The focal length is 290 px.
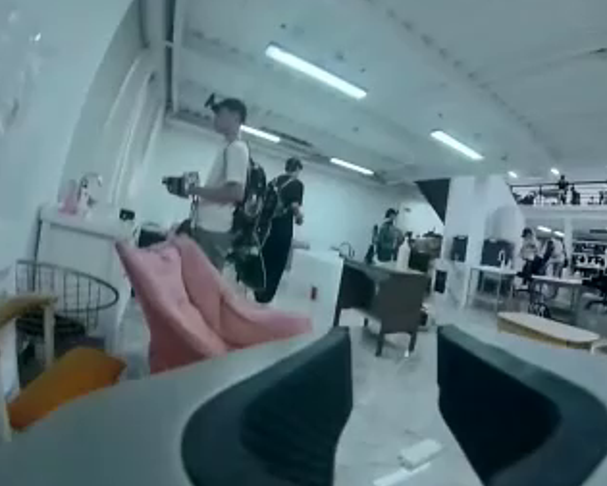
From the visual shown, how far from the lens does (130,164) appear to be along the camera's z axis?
3900mm

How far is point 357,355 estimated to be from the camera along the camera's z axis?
96.62 inches

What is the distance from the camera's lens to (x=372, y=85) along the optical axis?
3313 millimetres

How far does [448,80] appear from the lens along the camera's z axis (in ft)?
7.71

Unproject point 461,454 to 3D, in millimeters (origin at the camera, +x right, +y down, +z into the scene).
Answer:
(682, 1082, 1169)

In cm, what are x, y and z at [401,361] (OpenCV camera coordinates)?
(78.2, 103.9, 235.5)

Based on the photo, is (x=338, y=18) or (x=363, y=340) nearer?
(x=338, y=18)

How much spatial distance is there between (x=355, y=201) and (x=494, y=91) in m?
3.54

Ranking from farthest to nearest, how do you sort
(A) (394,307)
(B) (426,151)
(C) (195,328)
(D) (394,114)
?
(B) (426,151)
(D) (394,114)
(A) (394,307)
(C) (195,328)

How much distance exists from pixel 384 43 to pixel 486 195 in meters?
3.52

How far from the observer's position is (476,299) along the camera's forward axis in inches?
183.44

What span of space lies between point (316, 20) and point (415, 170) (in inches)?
142.56

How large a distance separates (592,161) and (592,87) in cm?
207.9

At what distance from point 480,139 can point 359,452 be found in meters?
4.63

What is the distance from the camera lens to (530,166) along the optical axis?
12.451ft

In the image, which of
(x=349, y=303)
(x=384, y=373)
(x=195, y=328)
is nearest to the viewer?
(x=195, y=328)

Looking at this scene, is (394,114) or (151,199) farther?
(151,199)

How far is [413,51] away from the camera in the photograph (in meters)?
2.12

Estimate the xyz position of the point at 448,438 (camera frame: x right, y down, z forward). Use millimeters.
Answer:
(677, 1073, 1305)

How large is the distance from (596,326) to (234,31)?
20.946 ft

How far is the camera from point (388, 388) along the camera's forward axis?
6.222 ft

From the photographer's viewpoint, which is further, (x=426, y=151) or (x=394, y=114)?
(x=426, y=151)

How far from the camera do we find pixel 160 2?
6.959 ft
